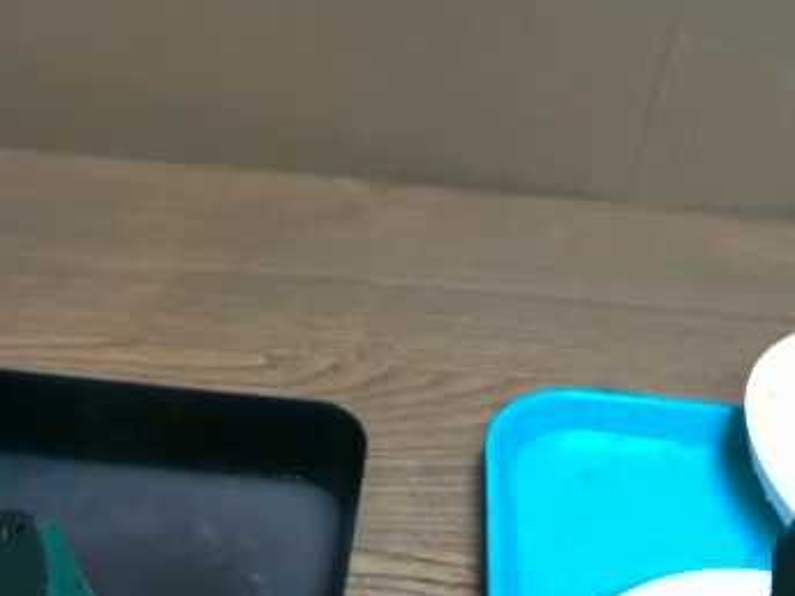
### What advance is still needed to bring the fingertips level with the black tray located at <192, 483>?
17.7 cm

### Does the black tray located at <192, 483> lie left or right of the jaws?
left

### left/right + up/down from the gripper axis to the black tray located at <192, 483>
left: 9.1 cm, down: 14.3 cm

